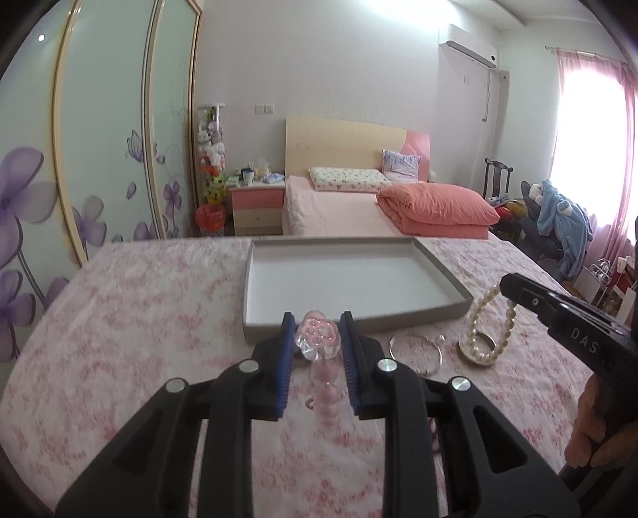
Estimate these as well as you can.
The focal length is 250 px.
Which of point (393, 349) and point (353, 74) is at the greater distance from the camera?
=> point (353, 74)
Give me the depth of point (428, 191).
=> about 131.1 cm
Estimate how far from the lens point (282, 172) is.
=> about 218.4 cm
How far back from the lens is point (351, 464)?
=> about 15.5 cm
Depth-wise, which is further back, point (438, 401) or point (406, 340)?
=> point (406, 340)
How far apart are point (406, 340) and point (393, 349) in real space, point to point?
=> about 2.6 cm
